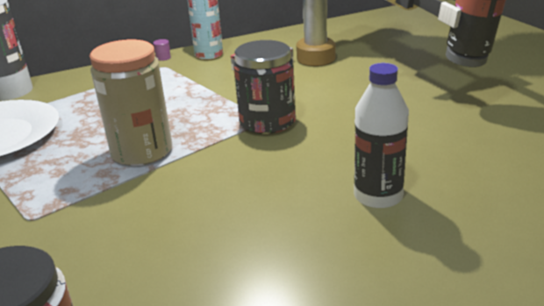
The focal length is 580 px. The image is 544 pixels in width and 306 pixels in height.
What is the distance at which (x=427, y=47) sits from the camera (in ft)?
3.54

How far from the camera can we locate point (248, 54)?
0.78 metres

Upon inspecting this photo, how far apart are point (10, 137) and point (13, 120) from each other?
0.181 feet

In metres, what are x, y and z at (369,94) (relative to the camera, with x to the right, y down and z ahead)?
(0.104, -0.062, 0.607)

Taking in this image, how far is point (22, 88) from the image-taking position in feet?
3.22

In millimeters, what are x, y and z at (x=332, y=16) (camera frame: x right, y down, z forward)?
(163, -370, 1547)

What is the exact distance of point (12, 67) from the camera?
37.70 inches

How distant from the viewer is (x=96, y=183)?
2.413 ft

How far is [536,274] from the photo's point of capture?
1.801 feet

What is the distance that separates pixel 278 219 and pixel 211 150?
0.19m

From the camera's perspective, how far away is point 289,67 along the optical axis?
781 millimetres

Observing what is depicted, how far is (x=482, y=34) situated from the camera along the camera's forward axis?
754 millimetres

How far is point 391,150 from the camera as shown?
2.032 feet

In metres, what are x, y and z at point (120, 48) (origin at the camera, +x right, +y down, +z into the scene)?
(-0.186, -0.129, 0.725)
